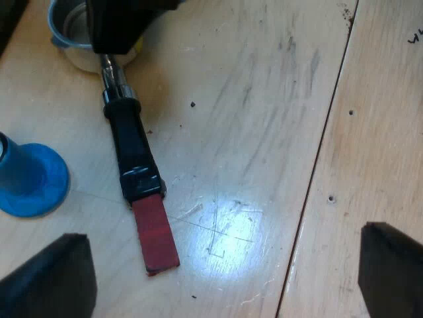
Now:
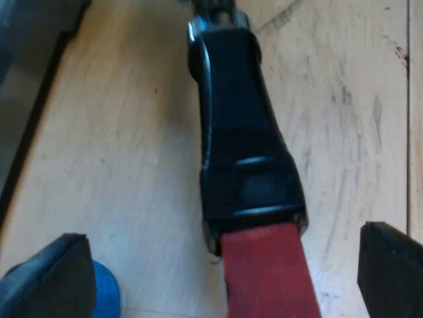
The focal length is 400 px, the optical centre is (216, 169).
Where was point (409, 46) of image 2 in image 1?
[356, 10]
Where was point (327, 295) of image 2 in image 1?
[239, 202]
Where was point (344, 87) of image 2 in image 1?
[291, 37]
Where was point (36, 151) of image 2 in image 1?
[11, 50]
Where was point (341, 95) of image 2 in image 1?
[287, 44]
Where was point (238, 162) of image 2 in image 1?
moved
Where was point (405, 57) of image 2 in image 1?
[350, 20]
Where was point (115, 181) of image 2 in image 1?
[78, 87]
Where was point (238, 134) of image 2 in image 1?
moved
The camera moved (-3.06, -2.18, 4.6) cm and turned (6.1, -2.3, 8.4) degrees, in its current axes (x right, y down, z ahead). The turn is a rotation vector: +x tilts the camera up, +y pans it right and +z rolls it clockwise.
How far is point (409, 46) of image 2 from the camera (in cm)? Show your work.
Same point in image 1: (356, 10)
Lens distortion: small
With the camera's turn undone = (356, 10) rotated by (-6.1, 2.3, -8.4) degrees = (347, 36)
Parallax in x = 347 − 409 = -62 px
Pixels from centre = 347 − 216 = 131 px
Depth = (focal length × move right − pixels from centre × move ahead) ÷ parallax = (400 × (-3.06) − 131 × 4.6) ÷ (-62) = (-1224 − 602.6) ÷ (-62) = -1826.6 ÷ (-62) = 29.5 cm
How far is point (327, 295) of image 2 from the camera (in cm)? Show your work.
Same point in image 1: (239, 202)
Lens distortion: small
With the camera's turn undone = (239, 202) rotated by (-6.1, 2.3, -8.4) degrees = (263, 240)
Parallax in x = 263 − 327 = -64 px
Pixels from centre = 263 − 216 = 47 px
Depth = (focal length × move right − pixels from centre × move ahead) ÷ parallax = (400 × (-3.06) − 47 × 4.6) ÷ (-64) = (-1224 − 216.2) ÷ (-64) = -1440.2 ÷ (-64) = 22.5 cm
